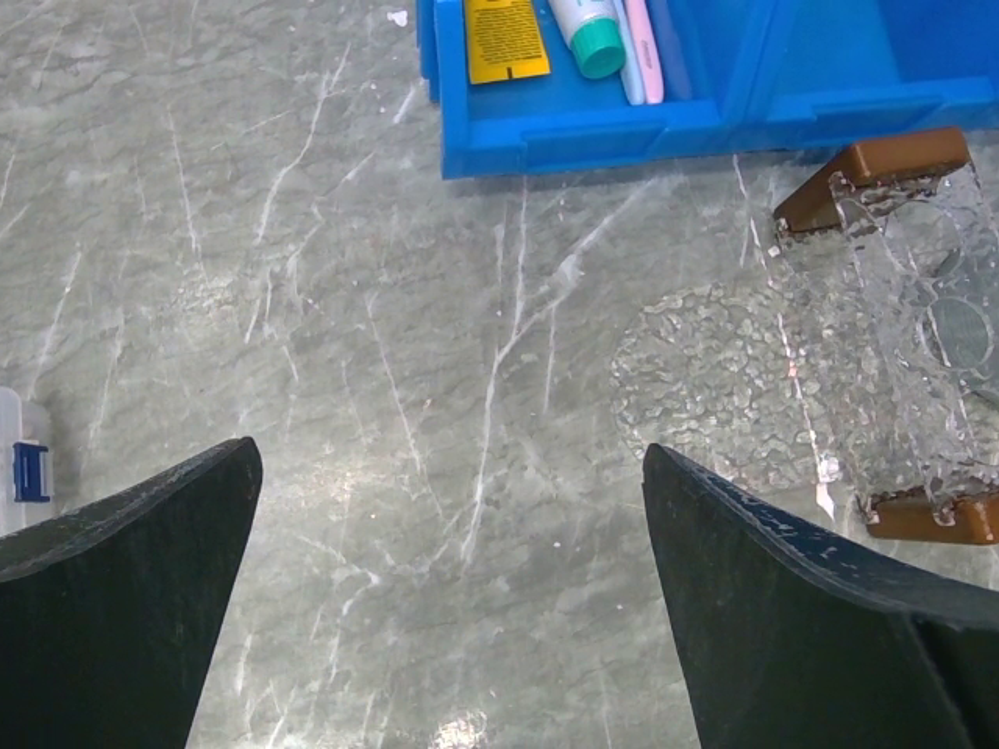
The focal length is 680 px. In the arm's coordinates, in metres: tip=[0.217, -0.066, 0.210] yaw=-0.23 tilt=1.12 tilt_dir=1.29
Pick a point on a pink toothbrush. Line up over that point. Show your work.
Pink toothbrush: at (650, 55)
Where the gripper would land: (428, 501)
Error right in the picture ≈ 0.121 m
Error up in the picture ≈ 0.252 m
Picture right, in the arm's axes = (cos(yaw), sin(yaw)) = (cos(-0.23), sin(-0.23)) = (0.974, -0.228)
Picture up, in the arm's axes = (-sin(yaw), cos(yaw)) = (0.228, 0.974)
Move = error right * picture right + error up * picture up = 0.121 * (0.974, -0.228) + 0.252 * (0.228, 0.974) = (0.175, 0.218) m
Goal = tip + move = (0.217, -0.066) + (0.175, 0.218) = (0.392, 0.152) m
Distance to move = sqrt(0.175^2 + 0.218^2) = 0.280 m
Lined up before moving (within 0.02 m)? 0.280 >= 0.02, so no
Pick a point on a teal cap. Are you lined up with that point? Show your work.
Teal cap: at (600, 50)
Where the gripper would land: (428, 501)
Error right in the picture ≈ 0.088 m
Error up in the picture ≈ 0.243 m
Picture right, in the arm's axes = (cos(yaw), sin(yaw)) = (cos(-0.23), sin(-0.23)) = (0.974, -0.228)
Picture up, in the arm's axes = (-sin(yaw), cos(yaw)) = (0.228, 0.974)
Move = error right * picture right + error up * picture up = 0.088 * (0.974, -0.228) + 0.243 * (0.228, 0.974) = (0.141, 0.217) m
Goal = tip + move = (0.217, -0.066) + (0.141, 0.217) = (0.358, 0.151) m
Distance to move = sqrt(0.141^2 + 0.217^2) = 0.259 m
Lined up (within 0.02 m)? 0.259 >= 0.02, so no
